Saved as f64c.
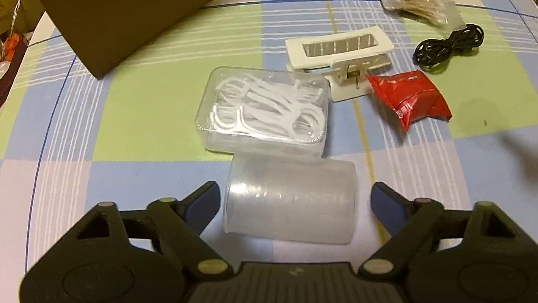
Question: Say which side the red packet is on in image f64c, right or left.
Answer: right

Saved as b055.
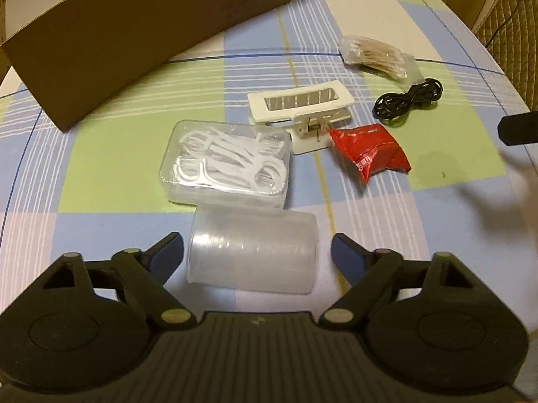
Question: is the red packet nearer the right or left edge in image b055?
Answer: right

